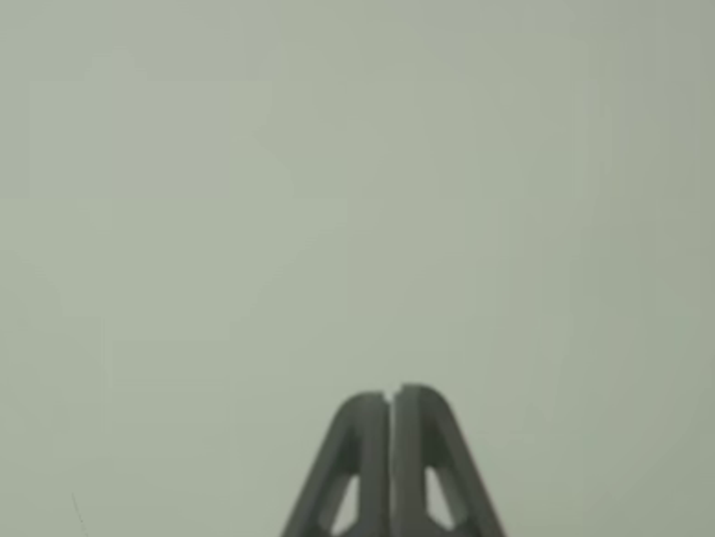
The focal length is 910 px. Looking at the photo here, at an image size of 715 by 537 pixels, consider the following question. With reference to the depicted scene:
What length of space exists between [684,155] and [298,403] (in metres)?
0.375

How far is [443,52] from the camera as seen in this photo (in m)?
0.729

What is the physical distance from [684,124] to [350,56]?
266 millimetres

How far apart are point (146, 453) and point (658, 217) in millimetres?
486

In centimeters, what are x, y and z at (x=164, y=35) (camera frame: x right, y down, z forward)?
(-14.1, -16.7, 71.6)

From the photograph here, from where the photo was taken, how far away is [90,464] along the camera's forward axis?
81.2 cm

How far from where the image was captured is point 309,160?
745 mm

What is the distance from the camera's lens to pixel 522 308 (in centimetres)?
78.3

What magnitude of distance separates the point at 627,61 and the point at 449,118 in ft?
0.459

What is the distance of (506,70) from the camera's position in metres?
0.735

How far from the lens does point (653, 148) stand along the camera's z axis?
754 millimetres

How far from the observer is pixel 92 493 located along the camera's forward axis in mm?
821

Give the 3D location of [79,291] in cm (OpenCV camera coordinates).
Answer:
(-23.1, 2.0, 76.9)

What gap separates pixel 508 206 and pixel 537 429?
0.202m

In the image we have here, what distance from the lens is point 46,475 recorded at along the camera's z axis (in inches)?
32.08

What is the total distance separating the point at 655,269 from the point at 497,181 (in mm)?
156

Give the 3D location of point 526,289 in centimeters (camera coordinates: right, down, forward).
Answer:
(14.3, 1.9, 77.9)

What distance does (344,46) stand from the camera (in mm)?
723
